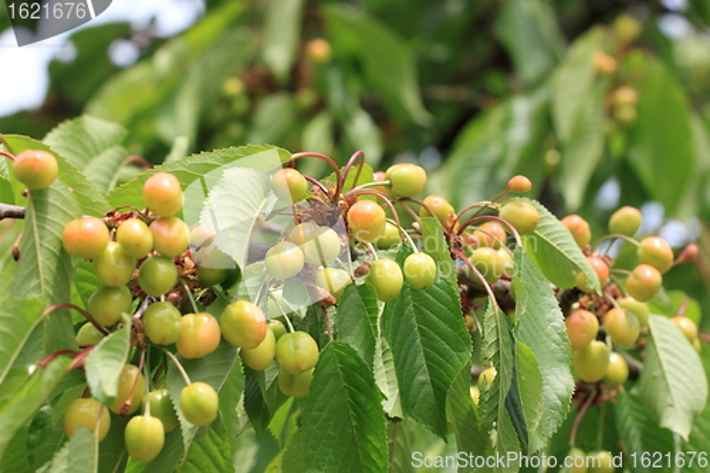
The true width of the unripe cherry located at (36, 168) is 1.6 cm.
The range from the camera to the unripe cherry located at (36, 168) is 36.3 cm.
The distance between the lens and the cherry located at (128, 388) is 36.6 cm.
Measured along its longest side, the cherry located at (128, 388) is about 1.8 cm.
